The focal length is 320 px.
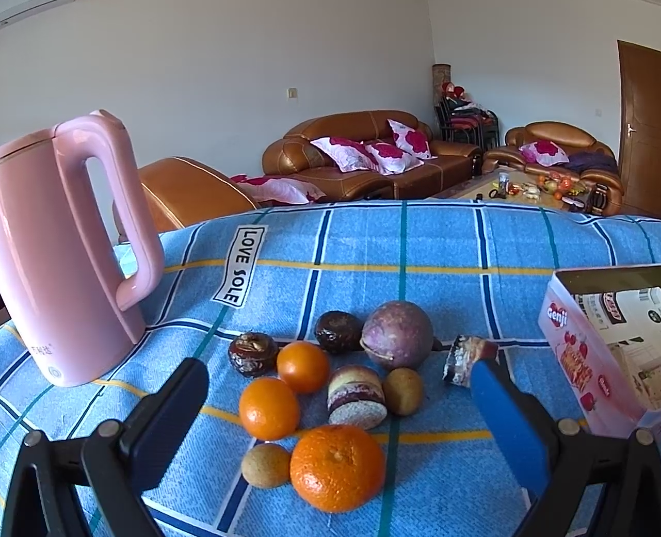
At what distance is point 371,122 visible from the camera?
2748 millimetres

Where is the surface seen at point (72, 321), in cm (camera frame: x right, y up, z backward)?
(-21.6, -4.4, -19.6)

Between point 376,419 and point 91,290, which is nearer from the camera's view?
point 376,419

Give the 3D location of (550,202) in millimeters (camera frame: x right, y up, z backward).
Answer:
(1192, 362, -1384)

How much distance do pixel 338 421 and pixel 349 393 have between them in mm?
18

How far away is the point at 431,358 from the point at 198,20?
8.404 feet

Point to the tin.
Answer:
(605,355)

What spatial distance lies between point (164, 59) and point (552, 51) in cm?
414.6

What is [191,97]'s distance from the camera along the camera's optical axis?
1837mm

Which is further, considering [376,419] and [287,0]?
[287,0]

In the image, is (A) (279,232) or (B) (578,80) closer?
(A) (279,232)

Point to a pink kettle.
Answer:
(52, 247)

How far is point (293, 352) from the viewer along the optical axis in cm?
19.8

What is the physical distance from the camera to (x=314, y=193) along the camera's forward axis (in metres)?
1.56

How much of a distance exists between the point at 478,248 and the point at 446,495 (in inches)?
8.69

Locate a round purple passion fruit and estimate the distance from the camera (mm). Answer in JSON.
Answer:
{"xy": [397, 334], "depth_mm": 187}

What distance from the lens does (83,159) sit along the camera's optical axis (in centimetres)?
18.3

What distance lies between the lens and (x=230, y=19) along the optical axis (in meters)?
1.77

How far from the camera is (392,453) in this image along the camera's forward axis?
6.00 inches

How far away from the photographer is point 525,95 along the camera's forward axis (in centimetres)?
298.6
